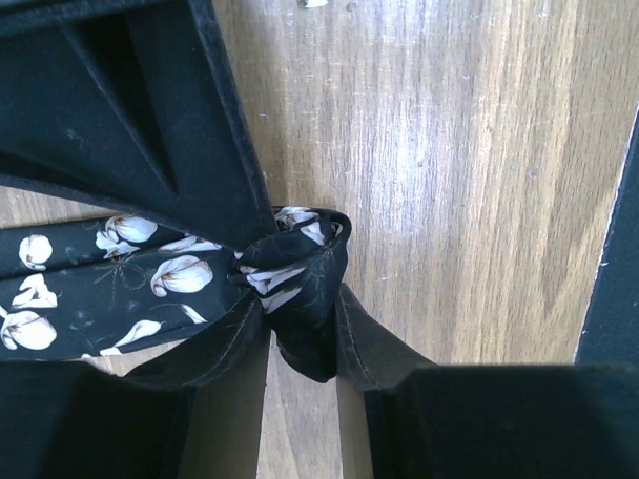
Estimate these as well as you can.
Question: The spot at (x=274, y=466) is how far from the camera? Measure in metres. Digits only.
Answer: 0.182

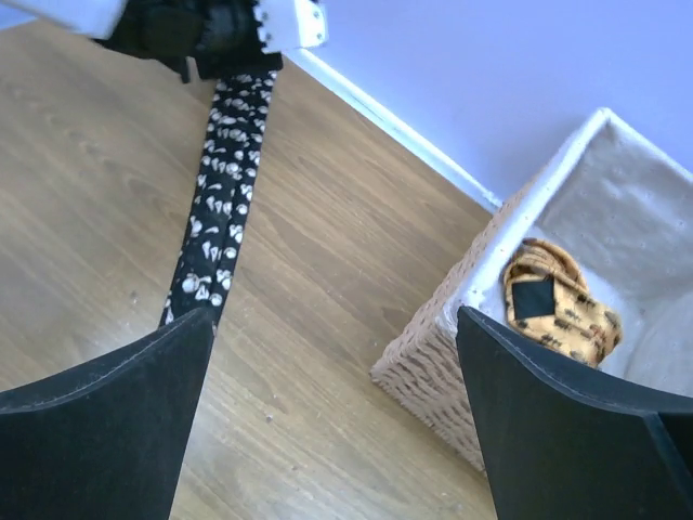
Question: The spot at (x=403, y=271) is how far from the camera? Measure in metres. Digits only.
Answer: 0.498

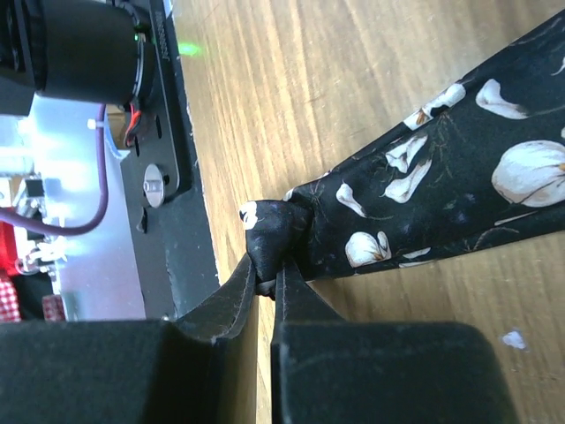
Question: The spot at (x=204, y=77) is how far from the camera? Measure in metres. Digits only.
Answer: 0.192

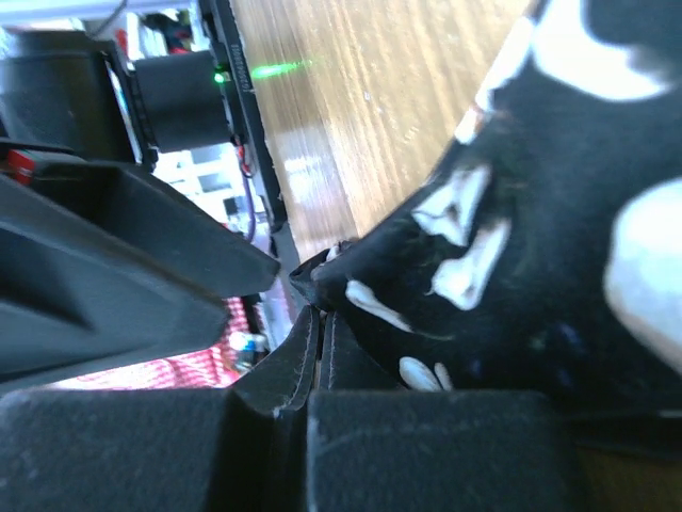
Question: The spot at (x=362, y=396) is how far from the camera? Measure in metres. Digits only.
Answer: 0.033

